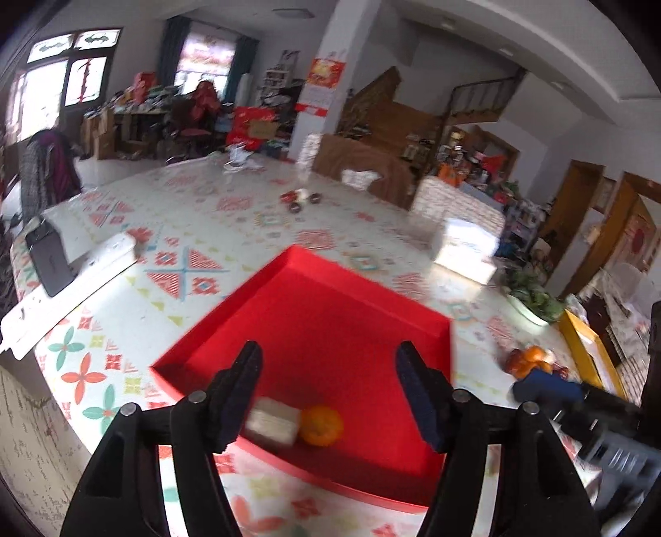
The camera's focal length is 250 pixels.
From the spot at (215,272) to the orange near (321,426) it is nine inches.
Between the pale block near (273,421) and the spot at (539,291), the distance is twenty-five inches.
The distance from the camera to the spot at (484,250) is nineteen inches.
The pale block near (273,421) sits six inches from the camera.
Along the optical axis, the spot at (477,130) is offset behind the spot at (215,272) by one hundred twenty-one inches.
